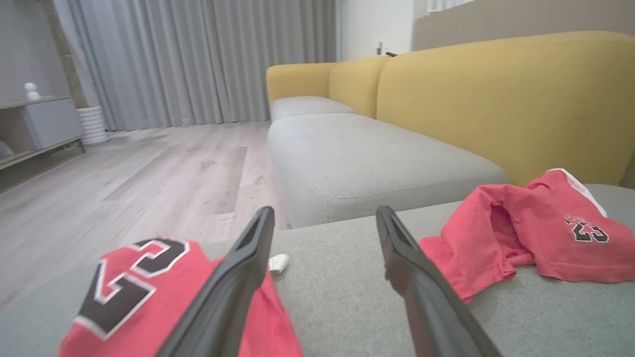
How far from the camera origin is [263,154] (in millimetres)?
2005

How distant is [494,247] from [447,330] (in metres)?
0.25

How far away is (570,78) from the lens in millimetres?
558

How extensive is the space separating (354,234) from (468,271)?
158 millimetres

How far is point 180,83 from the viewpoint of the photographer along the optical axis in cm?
320.1

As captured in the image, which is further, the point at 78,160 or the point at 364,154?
the point at 78,160

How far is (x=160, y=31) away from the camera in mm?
2984

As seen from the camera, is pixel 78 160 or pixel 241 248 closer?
pixel 241 248

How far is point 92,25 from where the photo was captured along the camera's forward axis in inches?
111.18

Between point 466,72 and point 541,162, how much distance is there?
0.40 meters

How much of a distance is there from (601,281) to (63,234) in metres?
1.60

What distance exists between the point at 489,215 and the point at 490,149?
620 mm

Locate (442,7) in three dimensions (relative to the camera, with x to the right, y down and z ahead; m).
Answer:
(0.770, -1.056, 1.578)

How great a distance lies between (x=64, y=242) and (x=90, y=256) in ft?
0.66

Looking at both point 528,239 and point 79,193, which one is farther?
point 79,193

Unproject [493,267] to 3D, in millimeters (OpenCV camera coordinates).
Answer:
(173, 87, 238)

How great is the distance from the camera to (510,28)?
3.301 feet

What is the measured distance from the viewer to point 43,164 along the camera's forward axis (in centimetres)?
200.8

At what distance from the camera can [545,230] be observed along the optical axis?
0.832 ft

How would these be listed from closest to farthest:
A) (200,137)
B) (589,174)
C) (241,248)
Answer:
(241,248)
(589,174)
(200,137)

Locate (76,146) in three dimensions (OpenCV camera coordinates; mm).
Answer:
(-2365, -313, 2497)

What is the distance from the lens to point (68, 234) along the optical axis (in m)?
1.05

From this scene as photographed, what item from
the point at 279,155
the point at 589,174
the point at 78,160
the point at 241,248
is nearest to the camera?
the point at 241,248
